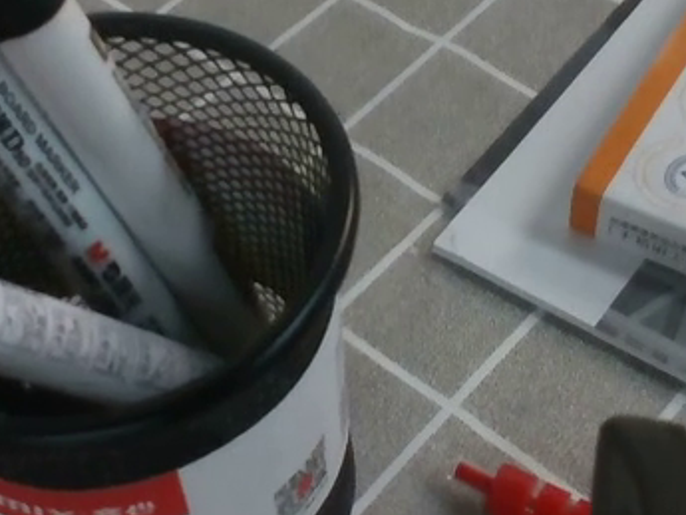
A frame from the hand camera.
Prompt: how far pixel <156, 466> from the red pen @ <529, 512>
(in cm) Answer in a sentence.
Response: The red pen @ <529, 512> lies at a distance from pixel <156, 466> of about 9.9 centimeters.

Prompt: Is pixel <94, 114> further back in the scene than the red pen @ <529, 512>?
Response: no

Prompt: From where this photo was taken, how far away is pixel <677, 120>? (in cm) Answer in a sentence.
Response: In camera coordinates, pixel <677, 120> has a depth of 30.6 centimeters.

Prompt: Checking: how far is pixel <249, 114> from my camera right now? (in cm) Answer in a sentence.
Response: Pixel <249, 114> appears at a camera distance of 22.3 centimeters.

Prompt: Give me the depth of pixel <106, 142>. (in cm) Answer in a sentence.
Response: The distance from the camera to pixel <106, 142> is 21.7 centimeters.

Prompt: Say which is more distant from the camera: pixel <637, 468> or pixel <120, 382>. Answer in a sentence.
Response: Of pixel <637, 468> and pixel <120, 382>, the one farther from the camera is pixel <120, 382>.

Prompt: If I'm looking through this camera, how far away is pixel <156, 466>? (in cm) Answer in a sentence.
Response: Along the camera's viewing axis, pixel <156, 466> is 18.6 centimeters out.

Prompt: What's the spatial distance between pixel <637, 468> and pixel <677, 120>? (in cm) Answer in a sentence.
Response: The real-world distance between pixel <637, 468> and pixel <677, 120> is approximately 21.8 centimeters.

